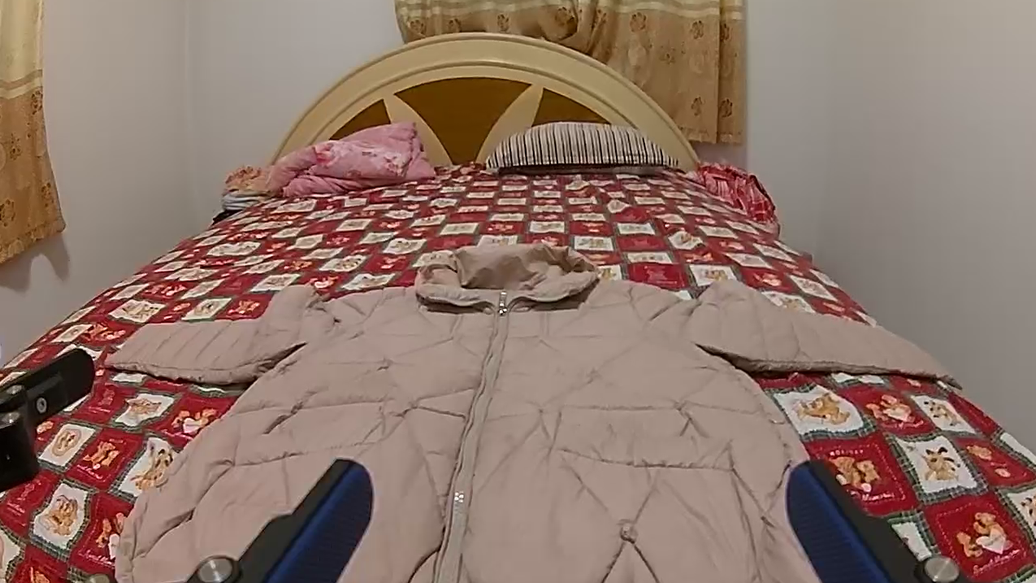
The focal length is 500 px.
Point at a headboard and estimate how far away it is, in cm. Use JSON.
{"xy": [470, 88], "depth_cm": 179.0}
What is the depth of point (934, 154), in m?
1.15
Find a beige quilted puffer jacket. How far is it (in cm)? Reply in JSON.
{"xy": [578, 562], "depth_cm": 25.4}
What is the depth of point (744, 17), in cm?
167.4
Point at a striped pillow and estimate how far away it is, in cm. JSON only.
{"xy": [578, 147], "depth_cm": 157.7}
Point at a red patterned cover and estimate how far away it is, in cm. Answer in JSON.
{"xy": [912, 448], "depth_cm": 35.2}
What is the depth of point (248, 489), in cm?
28.6
